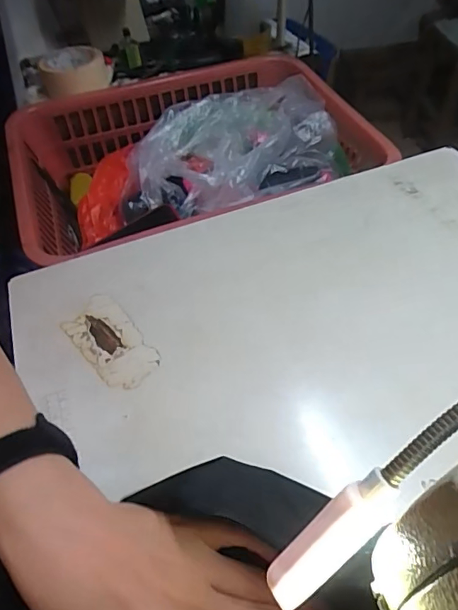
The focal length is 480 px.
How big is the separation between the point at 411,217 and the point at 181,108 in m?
0.41

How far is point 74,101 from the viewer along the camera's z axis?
752 millimetres

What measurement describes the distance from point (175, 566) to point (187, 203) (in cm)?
50.4

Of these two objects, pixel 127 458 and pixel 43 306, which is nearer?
pixel 127 458

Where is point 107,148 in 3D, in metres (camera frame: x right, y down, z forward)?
(-0.199, -0.257, 0.785)

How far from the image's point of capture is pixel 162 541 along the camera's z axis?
24.9 cm

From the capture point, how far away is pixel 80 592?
0.738 ft

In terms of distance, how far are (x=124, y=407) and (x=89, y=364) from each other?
2.26 inches

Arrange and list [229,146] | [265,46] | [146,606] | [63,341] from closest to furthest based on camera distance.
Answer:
[146,606] < [63,341] < [229,146] < [265,46]

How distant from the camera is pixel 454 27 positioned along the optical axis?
5.625 feet

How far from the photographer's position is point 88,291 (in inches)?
18.55

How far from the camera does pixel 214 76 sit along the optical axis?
0.80 m

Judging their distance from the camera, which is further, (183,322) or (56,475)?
(183,322)

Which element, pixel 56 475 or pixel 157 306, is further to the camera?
pixel 157 306

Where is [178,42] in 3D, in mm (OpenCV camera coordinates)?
(-98, -511, 934)

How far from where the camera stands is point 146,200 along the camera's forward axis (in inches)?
26.10

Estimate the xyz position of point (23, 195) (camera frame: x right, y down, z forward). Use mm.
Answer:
(-256, -136, 595)

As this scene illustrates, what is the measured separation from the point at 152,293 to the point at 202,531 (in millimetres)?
252

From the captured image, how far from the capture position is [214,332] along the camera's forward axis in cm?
43.0

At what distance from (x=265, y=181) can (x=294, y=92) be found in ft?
0.52

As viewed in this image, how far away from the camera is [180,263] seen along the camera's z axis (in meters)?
0.49

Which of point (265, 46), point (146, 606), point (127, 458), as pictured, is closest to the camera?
point (146, 606)

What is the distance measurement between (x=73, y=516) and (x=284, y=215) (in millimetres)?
378
